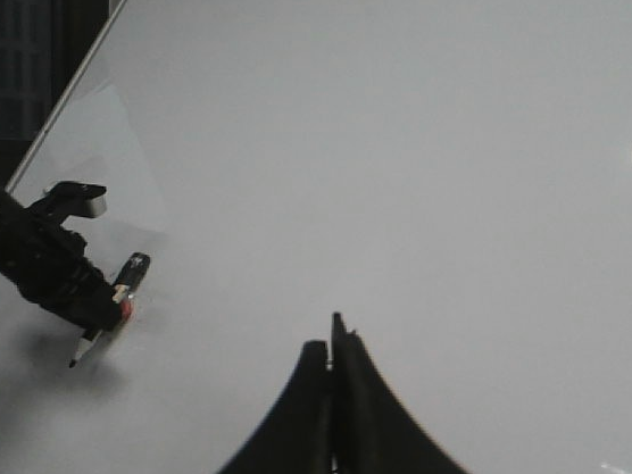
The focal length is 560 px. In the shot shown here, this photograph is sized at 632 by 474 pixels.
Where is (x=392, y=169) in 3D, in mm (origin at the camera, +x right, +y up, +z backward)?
(74, 64, -535)

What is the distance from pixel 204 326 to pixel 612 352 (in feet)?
1.204

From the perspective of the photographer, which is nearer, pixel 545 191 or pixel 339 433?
pixel 339 433

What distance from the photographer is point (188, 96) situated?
2.422 feet

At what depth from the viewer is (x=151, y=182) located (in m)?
0.705

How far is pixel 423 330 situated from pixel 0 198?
0.349 metres

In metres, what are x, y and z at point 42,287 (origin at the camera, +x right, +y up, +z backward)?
(-0.240, -0.044, -0.500)

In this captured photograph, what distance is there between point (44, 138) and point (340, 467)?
0.889 metres

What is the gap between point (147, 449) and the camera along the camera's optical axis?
0.541 meters

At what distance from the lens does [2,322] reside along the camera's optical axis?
2.388 ft

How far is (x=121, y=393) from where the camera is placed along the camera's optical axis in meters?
0.585

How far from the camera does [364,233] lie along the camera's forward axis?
0.522m

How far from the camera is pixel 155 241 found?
0.661 metres

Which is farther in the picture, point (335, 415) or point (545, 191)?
point (545, 191)

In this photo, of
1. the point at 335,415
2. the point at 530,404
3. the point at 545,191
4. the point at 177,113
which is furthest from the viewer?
the point at 177,113

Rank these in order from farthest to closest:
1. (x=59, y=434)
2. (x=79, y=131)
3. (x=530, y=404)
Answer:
(x=79, y=131) > (x=59, y=434) > (x=530, y=404)

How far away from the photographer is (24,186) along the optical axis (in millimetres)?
835

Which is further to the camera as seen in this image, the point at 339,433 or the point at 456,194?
the point at 456,194

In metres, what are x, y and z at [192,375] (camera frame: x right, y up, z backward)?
(-0.120, -0.135, -0.552)

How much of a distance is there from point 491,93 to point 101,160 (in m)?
0.522

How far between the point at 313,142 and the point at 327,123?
0.026 meters

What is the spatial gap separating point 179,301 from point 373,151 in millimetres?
260

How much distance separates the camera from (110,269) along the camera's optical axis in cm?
67.3
